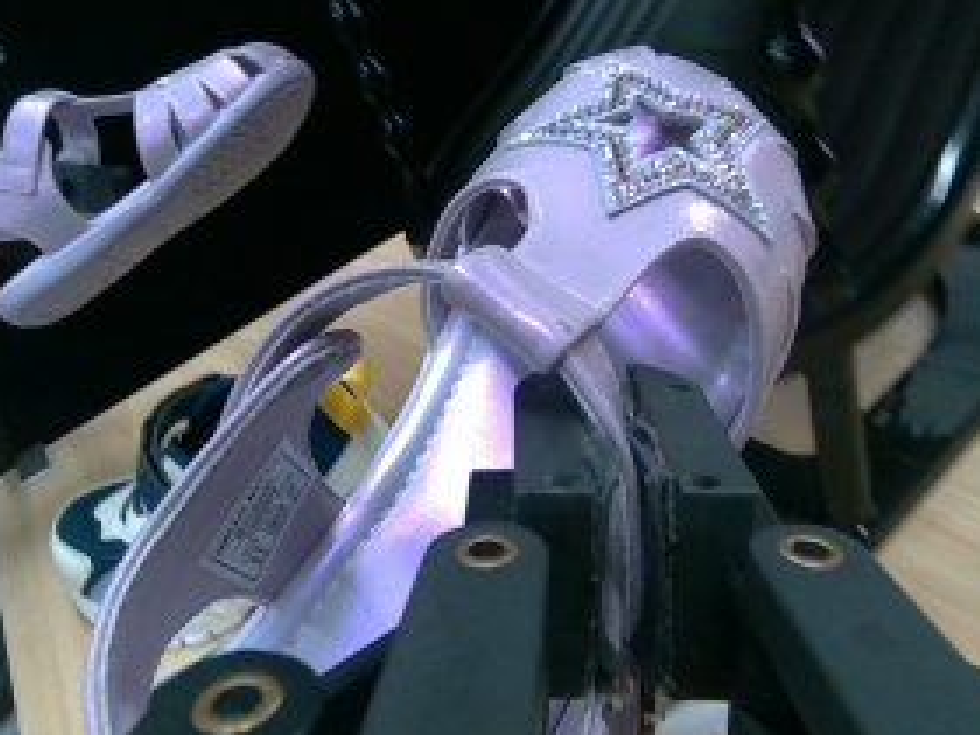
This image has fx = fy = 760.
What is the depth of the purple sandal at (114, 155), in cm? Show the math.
True size ≈ 14.2 cm
Endpoints: (2, 239), (266, 43)
Size in the image = √((266 - 2)² + (239 - 43)²) = 329 px
Distance = focal length · true size / size in the image = 760 · 14.2 / 329 = 32.8 cm
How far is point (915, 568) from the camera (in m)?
0.264
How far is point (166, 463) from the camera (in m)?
0.314
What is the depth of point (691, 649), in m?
0.079
